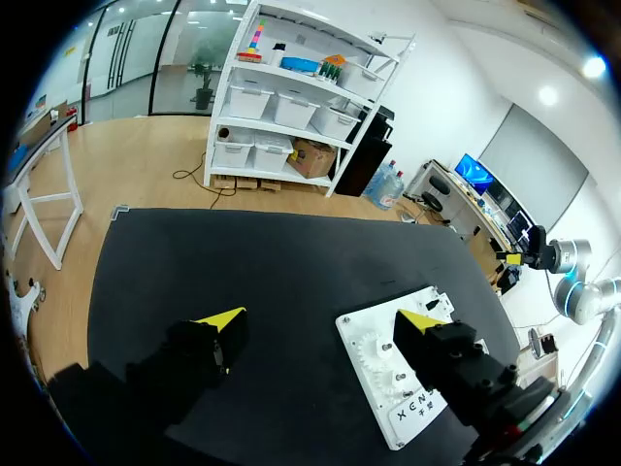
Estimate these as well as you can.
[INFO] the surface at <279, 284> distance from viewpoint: 0.287 meters.
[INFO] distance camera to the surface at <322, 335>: 0.260 meters.
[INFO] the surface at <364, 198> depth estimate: 2.116 meters.
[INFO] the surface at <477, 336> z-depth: 0.391 meters.
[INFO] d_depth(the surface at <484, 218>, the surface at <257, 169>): 0.273 meters.
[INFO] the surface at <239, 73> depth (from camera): 1.131 meters.
